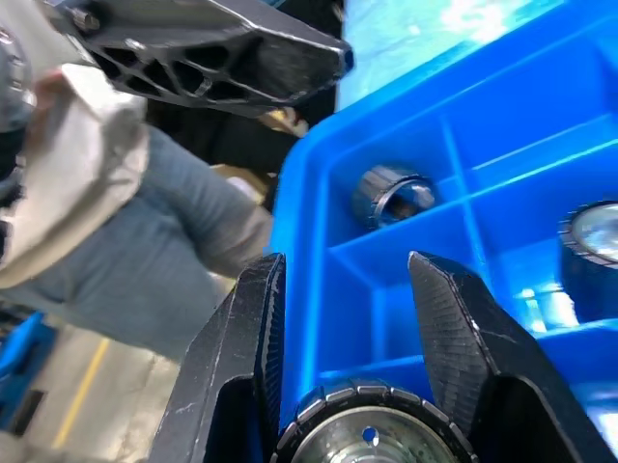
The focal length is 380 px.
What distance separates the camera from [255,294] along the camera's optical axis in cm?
7.5

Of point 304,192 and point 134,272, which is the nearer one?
point 304,192

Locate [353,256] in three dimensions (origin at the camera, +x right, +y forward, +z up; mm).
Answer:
(20, 161, -10)

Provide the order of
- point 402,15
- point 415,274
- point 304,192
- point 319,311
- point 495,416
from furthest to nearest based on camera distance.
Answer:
point 402,15, point 304,192, point 319,311, point 415,274, point 495,416

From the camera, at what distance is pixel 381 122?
0.168 meters

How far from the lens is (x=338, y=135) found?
0.574ft

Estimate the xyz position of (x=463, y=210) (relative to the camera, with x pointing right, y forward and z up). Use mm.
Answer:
(57, 137, 8)

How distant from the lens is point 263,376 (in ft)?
0.210

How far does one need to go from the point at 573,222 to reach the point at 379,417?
0.313 feet

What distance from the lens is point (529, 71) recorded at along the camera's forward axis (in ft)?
0.477

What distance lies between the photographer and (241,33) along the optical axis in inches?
3.34

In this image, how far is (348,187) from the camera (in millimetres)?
187

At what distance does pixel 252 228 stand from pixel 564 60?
583 millimetres

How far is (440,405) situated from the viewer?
0.079 metres

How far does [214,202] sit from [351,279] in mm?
491

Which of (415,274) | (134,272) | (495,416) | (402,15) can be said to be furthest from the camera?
(134,272)

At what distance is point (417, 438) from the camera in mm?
64

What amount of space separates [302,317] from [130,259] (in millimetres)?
408

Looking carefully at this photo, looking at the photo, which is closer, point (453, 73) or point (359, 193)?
point (453, 73)

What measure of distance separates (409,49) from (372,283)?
8.39 inches

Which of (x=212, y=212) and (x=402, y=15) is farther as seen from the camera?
(x=212, y=212)

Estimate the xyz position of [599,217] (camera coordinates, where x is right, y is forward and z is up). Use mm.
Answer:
(90, 117, 5)

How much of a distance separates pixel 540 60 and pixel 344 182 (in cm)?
9.1
